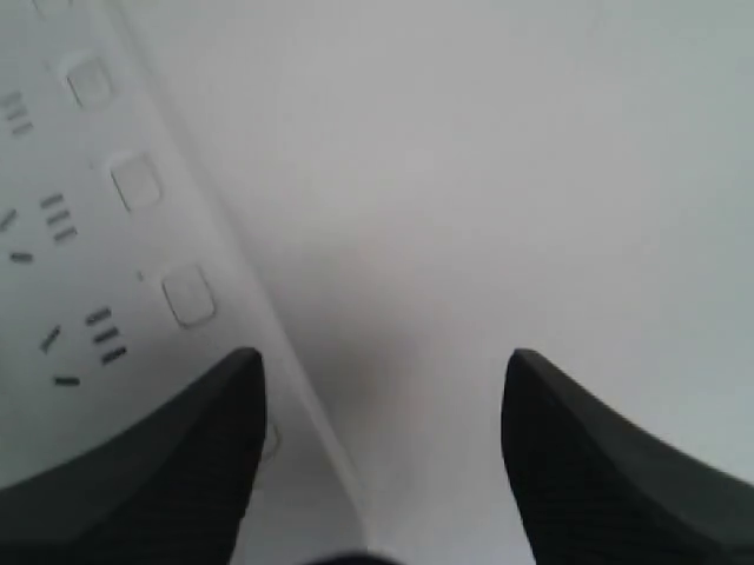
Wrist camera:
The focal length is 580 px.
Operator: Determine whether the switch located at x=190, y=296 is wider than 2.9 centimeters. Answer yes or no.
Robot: no
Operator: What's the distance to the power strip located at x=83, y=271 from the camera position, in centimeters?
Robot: 16.7 centimeters
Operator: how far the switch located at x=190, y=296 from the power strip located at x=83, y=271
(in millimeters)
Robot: 32 millimeters
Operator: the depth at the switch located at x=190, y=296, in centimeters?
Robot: 16.4 centimeters
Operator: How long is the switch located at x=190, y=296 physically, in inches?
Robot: 0.7 inches
